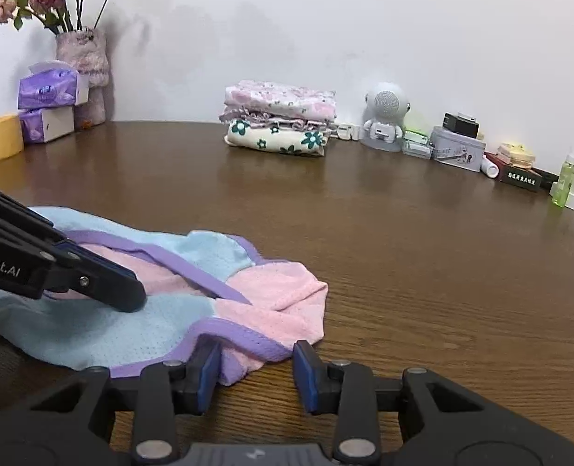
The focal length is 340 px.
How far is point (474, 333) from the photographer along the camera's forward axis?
0.677 ft

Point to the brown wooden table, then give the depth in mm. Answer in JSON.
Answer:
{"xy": [397, 252], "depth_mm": 292}

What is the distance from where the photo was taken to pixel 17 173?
413mm

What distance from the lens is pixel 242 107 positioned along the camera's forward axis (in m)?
0.51

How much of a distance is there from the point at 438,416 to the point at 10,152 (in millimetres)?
739

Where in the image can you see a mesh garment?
(146, 321)

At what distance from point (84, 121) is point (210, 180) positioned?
1.652 ft

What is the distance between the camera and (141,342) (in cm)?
15.4

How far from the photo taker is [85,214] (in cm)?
26.4

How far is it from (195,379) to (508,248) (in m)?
0.37

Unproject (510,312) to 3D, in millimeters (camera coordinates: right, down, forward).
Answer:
(181, 59, 229)

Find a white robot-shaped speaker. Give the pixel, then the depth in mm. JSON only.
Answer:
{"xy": [385, 118], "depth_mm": 635}

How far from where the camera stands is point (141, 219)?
0.30 m

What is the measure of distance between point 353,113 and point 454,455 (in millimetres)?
723

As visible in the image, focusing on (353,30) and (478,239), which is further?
(353,30)

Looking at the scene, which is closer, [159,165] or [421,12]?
[159,165]

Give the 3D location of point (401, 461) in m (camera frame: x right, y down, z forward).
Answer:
(0.021, 0.039, 0.049)

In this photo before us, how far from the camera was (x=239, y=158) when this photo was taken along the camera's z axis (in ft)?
1.61

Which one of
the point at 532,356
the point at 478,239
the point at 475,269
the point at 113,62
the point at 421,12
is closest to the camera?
the point at 532,356

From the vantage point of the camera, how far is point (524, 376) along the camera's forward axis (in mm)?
171
